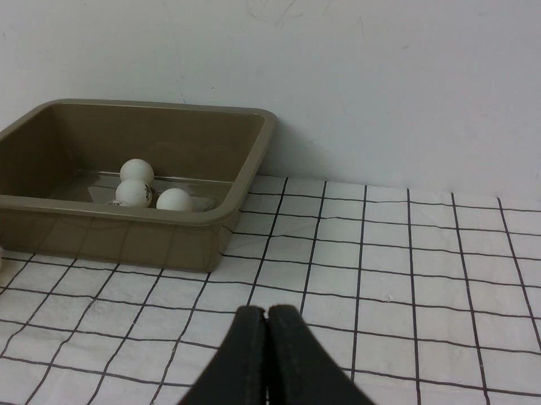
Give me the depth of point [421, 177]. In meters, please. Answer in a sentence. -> I'd estimate 0.607 metres.
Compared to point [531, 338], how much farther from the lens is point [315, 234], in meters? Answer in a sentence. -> Point [315, 234] is farther by 0.124 metres.
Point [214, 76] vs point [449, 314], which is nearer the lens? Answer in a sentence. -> Pretty sure it's point [449, 314].
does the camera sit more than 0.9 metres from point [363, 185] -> No.
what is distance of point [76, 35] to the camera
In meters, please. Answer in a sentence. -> Point [76, 35] sits about 0.602 metres away.
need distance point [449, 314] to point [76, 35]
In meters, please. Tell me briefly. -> roughly 0.507 metres
